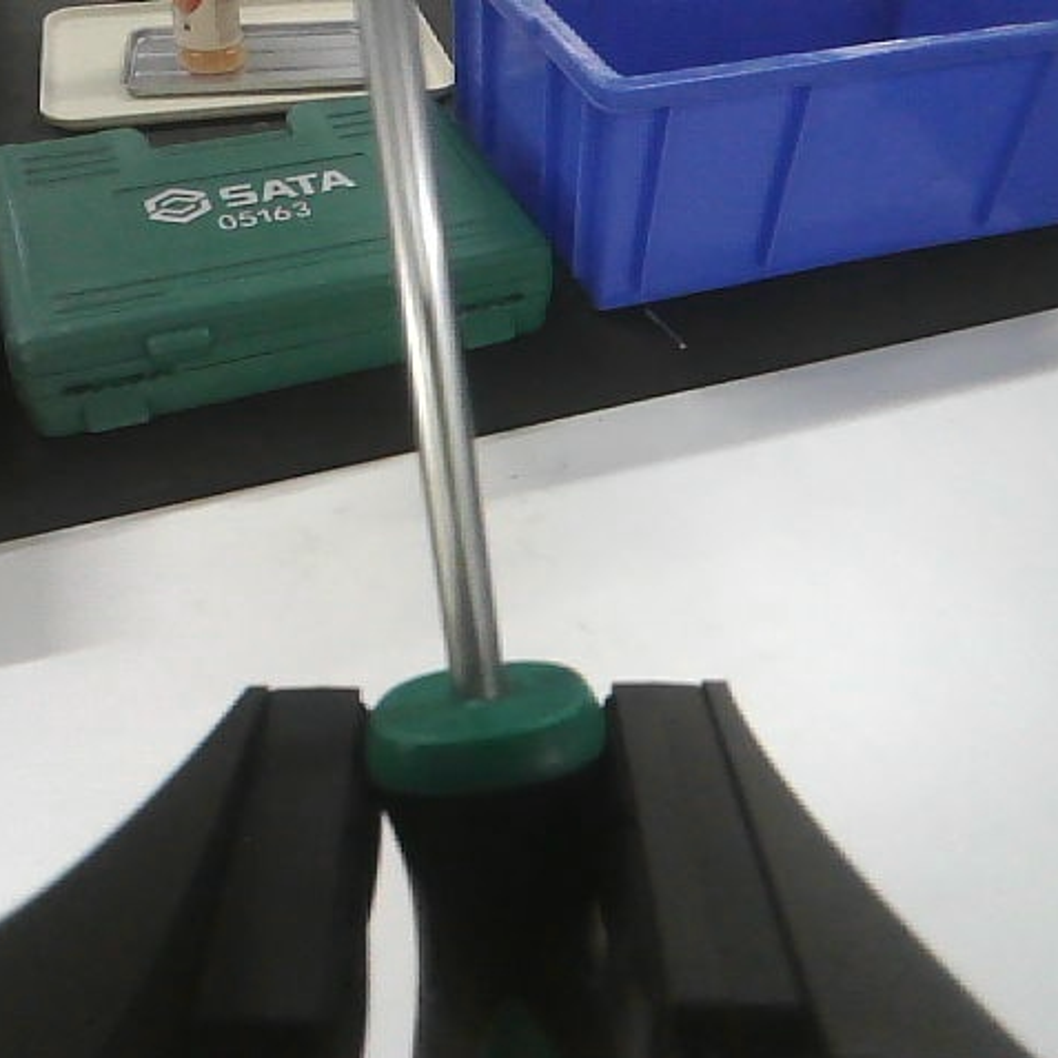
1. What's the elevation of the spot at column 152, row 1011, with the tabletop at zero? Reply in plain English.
Relative to the tabletop, the height of the spot at column 152, row 1011 is 41.0 cm.
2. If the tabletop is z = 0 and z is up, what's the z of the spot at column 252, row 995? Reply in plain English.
The spot at column 252, row 995 is 40.5 cm above the tabletop.
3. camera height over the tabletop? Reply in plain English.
The camera is 47.9 cm above the tabletop.
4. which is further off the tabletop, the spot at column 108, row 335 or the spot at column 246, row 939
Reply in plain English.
Of the spot at column 108, row 335 and the spot at column 246, row 939, the spot at column 246, row 939 is higher.
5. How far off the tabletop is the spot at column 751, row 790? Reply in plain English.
Relative to the tabletop, the height of the spot at column 751, row 790 is 39.6 cm.
